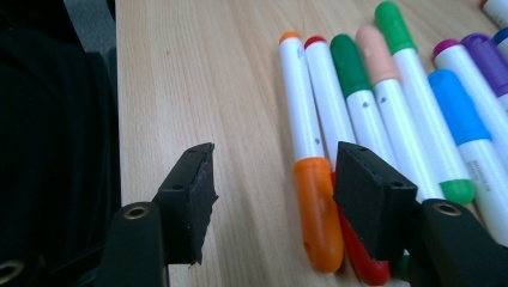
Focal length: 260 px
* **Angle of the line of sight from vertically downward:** 27 degrees
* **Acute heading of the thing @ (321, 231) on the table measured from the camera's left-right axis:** 86 degrees
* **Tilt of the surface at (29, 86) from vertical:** 52 degrees
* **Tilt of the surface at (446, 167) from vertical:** 70 degrees
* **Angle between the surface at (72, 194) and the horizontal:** 45 degrees
